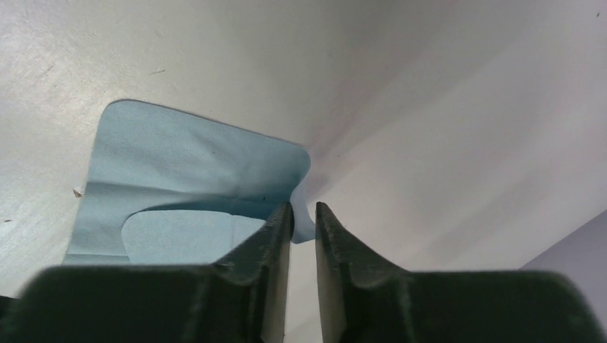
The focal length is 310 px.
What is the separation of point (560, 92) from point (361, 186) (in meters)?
0.164

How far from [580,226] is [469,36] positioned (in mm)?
473

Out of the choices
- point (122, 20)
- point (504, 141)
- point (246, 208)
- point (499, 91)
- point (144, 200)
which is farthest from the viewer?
point (504, 141)

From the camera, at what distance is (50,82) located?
100 millimetres

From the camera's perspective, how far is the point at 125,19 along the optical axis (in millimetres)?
98

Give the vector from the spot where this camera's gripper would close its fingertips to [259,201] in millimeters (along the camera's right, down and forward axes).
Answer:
(-24, -1, 19)

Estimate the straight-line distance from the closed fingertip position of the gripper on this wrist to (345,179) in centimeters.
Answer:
4.6

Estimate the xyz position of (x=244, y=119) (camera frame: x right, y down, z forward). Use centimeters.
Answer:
(-2.7, -2.3, 13.6)

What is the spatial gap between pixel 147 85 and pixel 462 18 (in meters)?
0.145

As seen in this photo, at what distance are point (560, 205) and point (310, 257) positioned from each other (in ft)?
1.098

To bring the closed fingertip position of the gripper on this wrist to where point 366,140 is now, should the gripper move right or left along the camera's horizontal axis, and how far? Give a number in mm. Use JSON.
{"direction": "right", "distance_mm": 36}

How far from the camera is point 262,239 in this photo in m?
0.096

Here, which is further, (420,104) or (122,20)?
(420,104)

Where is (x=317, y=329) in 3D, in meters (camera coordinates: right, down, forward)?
(0.011, 0.160, 0.310)

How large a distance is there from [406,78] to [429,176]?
89mm

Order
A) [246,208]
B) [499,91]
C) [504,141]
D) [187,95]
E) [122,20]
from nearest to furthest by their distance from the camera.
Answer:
[122,20]
[187,95]
[246,208]
[499,91]
[504,141]

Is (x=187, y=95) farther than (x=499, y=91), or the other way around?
(x=499, y=91)

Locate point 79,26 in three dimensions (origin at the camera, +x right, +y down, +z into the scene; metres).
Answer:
(-0.070, -0.045, 0.094)

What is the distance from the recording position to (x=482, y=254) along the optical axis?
1.190 ft

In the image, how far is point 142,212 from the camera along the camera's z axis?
14.4 centimetres

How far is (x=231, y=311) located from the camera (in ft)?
0.134

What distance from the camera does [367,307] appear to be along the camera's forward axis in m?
0.044

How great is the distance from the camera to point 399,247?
26.9cm

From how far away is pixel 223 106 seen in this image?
128 mm

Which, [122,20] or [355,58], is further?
[355,58]

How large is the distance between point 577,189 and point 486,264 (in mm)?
135

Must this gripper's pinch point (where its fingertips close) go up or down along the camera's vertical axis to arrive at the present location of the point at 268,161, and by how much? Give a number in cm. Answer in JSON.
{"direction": "up", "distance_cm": 2.2}
